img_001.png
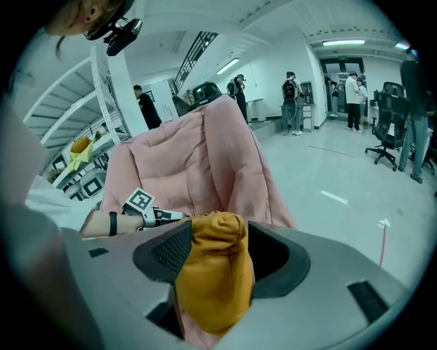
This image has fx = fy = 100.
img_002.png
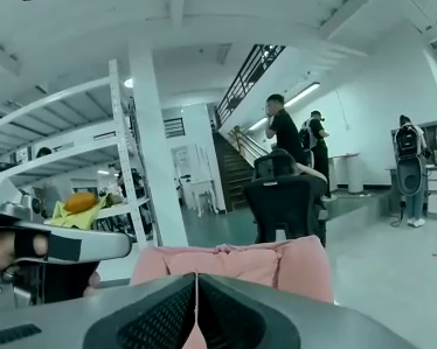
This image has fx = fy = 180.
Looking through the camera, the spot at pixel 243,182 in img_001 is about twenty-three centimetres away.
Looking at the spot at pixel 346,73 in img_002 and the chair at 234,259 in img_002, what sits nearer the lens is the chair at 234,259 in img_002.
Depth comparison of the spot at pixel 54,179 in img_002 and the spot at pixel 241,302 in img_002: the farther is the spot at pixel 54,179 in img_002.
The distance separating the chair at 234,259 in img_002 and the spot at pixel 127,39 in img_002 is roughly two hundred thirty-one centimetres.
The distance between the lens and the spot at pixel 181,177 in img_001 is forty centimetres.
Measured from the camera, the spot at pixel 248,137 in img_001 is twenty-five centimetres away.
